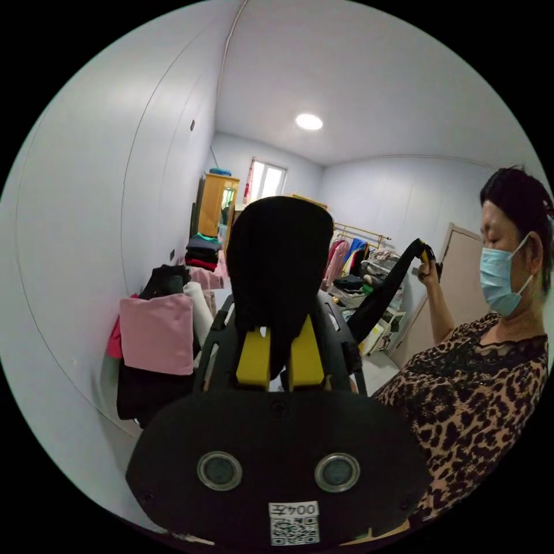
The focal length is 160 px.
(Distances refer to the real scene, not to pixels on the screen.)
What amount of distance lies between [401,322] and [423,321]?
48.7cm

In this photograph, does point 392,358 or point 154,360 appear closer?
point 154,360

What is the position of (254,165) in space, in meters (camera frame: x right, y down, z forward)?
(-0.770, -3.562, 4.204)

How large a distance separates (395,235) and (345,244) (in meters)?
1.154

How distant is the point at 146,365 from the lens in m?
0.478

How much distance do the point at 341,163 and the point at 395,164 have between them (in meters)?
2.080

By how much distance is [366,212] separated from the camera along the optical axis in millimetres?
3527

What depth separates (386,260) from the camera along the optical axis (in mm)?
2663

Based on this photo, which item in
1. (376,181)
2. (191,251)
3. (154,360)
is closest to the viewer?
(154,360)

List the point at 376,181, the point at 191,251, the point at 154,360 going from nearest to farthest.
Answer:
the point at 154,360 < the point at 191,251 < the point at 376,181

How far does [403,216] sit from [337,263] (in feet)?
6.012

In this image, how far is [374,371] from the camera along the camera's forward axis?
2422 mm

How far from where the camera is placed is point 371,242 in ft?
11.130

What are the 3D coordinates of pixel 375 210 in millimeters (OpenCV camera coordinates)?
(2281, -1723, 3285)

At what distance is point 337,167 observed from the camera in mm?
4438

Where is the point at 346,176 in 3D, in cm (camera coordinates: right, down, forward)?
(203.6, -322.6, 412.7)

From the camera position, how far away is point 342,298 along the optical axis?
271.8 cm

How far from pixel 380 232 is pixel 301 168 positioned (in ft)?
11.610

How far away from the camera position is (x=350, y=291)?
105.75 inches

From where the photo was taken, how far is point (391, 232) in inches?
115.37

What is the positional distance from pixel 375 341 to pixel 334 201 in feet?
13.523

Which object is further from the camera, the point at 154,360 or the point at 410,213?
the point at 410,213

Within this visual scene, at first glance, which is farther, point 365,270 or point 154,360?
point 365,270
